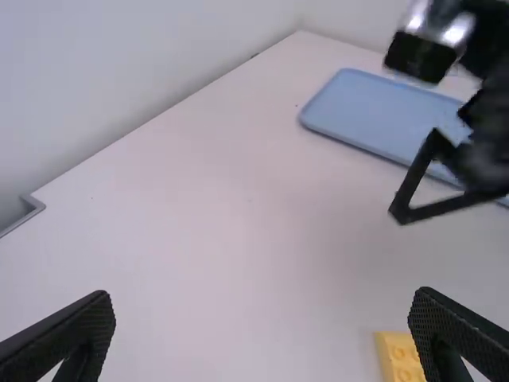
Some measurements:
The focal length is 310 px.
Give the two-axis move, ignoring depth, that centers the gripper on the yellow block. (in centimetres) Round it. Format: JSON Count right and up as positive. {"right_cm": 11, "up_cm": -15}
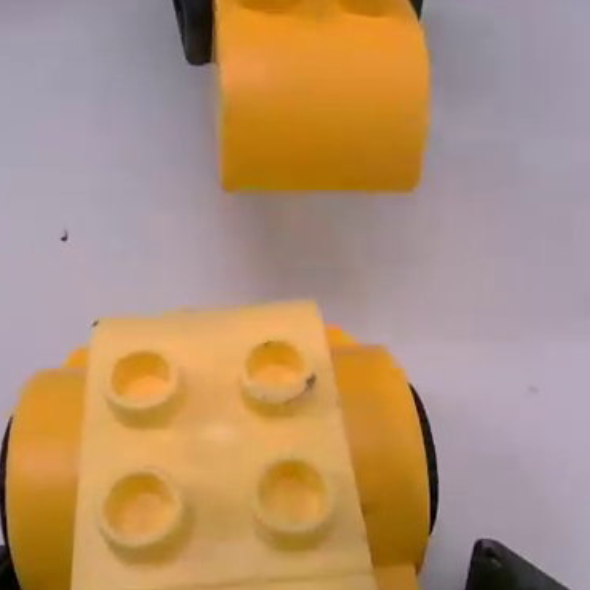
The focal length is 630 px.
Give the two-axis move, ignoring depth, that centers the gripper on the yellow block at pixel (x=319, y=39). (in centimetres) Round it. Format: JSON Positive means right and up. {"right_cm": 1, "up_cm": 7}
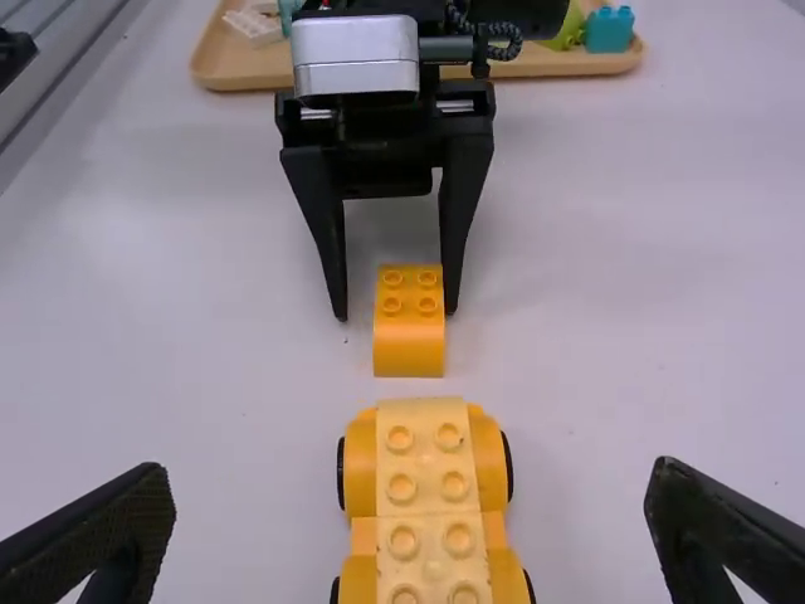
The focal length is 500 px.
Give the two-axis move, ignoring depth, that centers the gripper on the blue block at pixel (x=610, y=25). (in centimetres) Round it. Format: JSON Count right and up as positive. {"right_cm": 17, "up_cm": 11}
